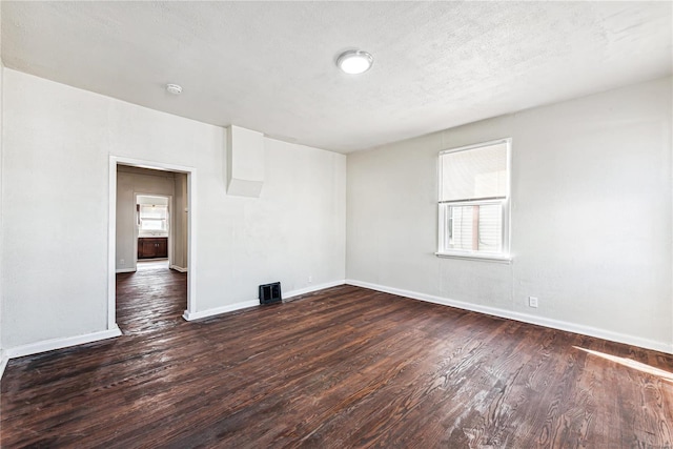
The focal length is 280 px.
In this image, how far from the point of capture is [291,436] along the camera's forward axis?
1698mm

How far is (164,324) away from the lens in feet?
11.8

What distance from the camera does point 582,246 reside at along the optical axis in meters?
3.21

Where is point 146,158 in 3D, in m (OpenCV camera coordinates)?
(-2.36, -0.82, 3.45)

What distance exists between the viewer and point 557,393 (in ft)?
6.96

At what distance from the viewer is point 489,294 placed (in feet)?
12.9

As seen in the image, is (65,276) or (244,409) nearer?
(244,409)

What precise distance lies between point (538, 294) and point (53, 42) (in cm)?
550

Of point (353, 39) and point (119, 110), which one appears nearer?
point (353, 39)

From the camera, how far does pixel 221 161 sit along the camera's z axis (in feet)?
13.5

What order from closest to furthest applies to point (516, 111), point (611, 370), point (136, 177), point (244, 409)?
1. point (244, 409)
2. point (611, 370)
3. point (516, 111)
4. point (136, 177)

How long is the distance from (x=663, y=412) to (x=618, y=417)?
1.18ft

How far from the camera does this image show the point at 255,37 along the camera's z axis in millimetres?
2141

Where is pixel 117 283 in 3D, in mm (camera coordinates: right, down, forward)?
(-4664, 1253, 5918)

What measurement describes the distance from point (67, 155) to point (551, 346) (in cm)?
547

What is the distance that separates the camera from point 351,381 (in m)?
2.31

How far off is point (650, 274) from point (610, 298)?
0.41 meters

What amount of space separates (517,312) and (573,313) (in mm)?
574

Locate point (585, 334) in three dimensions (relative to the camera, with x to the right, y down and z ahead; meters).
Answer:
(2.84, 1.26, 3.18)

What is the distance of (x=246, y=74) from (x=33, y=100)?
84.5 inches

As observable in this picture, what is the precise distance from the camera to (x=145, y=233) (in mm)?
10938

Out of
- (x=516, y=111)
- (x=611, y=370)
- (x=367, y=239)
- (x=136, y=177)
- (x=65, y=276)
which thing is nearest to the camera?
(x=611, y=370)
